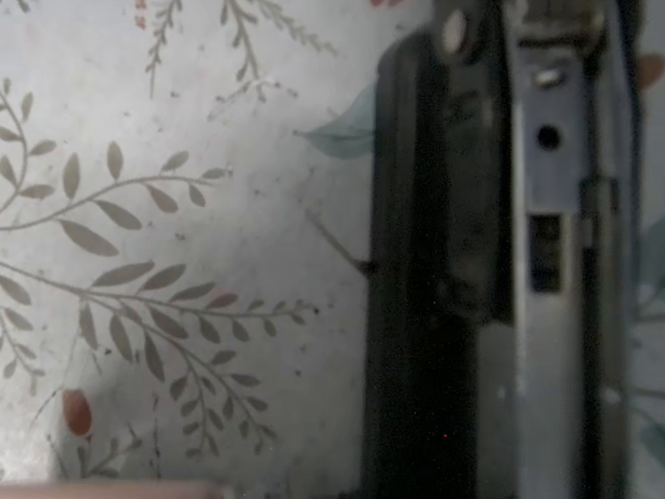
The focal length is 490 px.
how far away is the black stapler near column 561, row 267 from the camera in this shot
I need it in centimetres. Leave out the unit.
8.4
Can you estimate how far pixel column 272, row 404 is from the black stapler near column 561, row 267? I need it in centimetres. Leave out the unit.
5.6
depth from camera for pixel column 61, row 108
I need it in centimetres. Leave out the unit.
9.1
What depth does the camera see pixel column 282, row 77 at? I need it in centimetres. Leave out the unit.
10.1
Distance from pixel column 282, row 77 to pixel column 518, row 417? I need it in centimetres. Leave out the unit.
6.9
